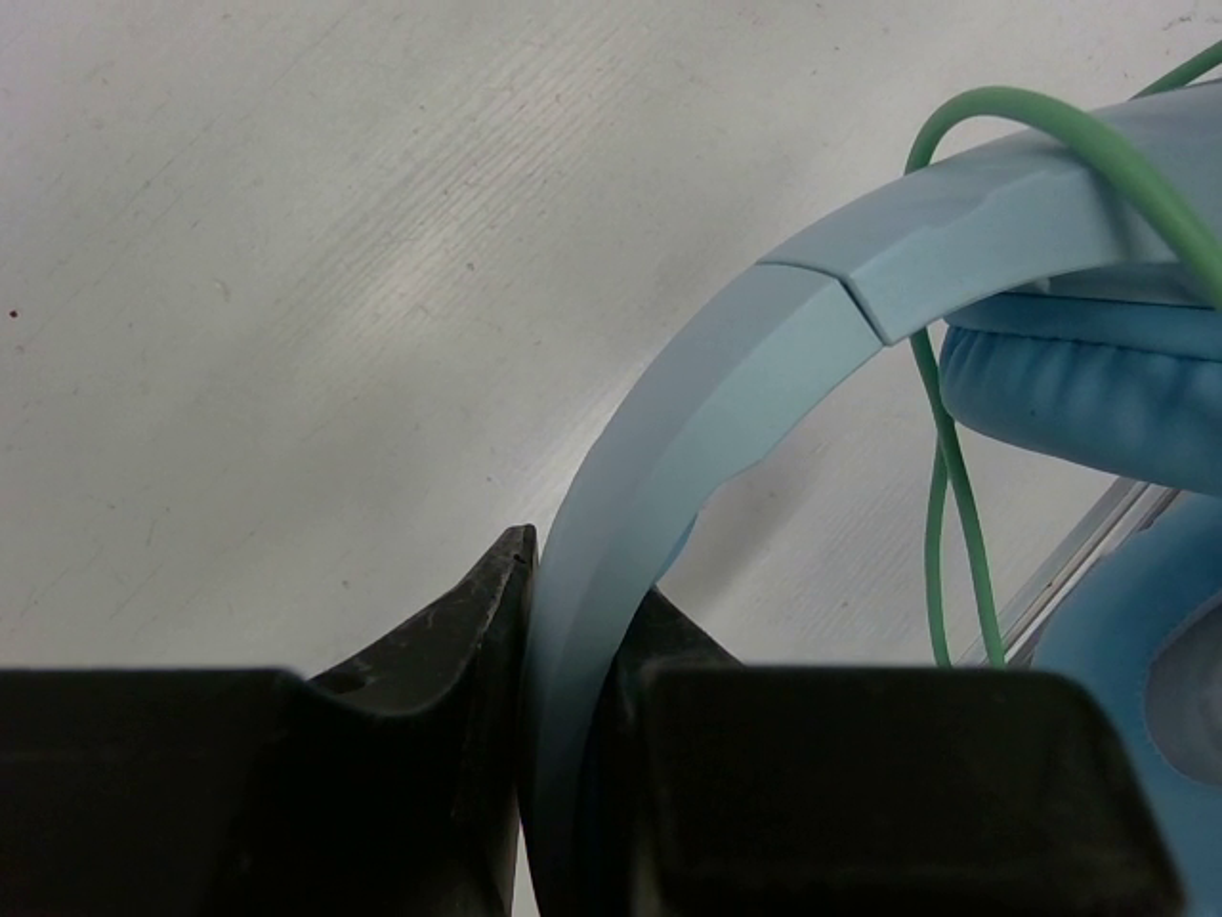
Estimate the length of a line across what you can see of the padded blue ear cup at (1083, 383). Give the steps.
Actual span ≈ 2.2 cm
Opposite edges: (1078, 462), (1090, 300)
Span in the image = √((1090 - 1078)² + (462 - 300)²) = 162 px
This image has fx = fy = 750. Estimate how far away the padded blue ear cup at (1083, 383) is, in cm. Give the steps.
Distance from the camera = focal length · actual span / span in the image = 750 · 2.2 / 162 = 10.2 cm
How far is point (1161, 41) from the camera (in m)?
0.338
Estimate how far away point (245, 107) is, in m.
0.260
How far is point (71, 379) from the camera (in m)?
0.261
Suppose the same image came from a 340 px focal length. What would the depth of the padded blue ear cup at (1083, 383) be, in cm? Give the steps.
Distance from the camera = focal length · actual span / span in the image = 340 · 2.2 / 162 = 4.6 cm
